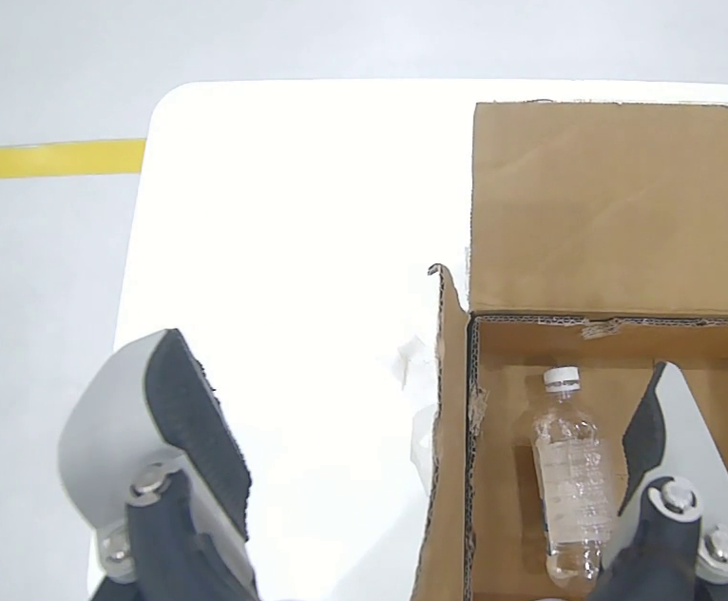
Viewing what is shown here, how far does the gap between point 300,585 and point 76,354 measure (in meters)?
1.023

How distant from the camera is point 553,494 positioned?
34.8 centimetres

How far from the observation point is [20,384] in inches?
47.34

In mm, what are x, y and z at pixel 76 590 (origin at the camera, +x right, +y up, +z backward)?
(-681, -677, -1057)

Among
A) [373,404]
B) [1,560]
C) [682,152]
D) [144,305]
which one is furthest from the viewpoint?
[1,560]

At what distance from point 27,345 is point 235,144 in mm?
1032

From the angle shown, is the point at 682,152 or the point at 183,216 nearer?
the point at 682,152

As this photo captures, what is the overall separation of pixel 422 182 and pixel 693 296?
0.298 m

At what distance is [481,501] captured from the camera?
39.5 centimetres

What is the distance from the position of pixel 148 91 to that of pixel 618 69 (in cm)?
124.6

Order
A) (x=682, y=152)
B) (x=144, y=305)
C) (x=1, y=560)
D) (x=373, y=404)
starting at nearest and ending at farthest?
(x=682, y=152)
(x=373, y=404)
(x=144, y=305)
(x=1, y=560)

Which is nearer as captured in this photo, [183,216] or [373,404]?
[373,404]

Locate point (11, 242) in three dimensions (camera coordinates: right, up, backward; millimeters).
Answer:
(-932, 151, -1300)

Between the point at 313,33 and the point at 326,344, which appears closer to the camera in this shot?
the point at 326,344

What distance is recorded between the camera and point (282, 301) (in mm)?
483

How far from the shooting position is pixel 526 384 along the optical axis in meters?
0.414

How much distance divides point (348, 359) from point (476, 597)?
24.8 centimetres

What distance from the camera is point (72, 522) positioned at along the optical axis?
109.6 centimetres

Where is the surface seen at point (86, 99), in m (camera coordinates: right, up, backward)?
(-0.762, 0.552, -1.365)

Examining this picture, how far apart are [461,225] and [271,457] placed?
11.85 inches

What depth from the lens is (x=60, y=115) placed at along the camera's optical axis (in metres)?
1.368

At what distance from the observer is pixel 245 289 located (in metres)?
0.493

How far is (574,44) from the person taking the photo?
1.154m
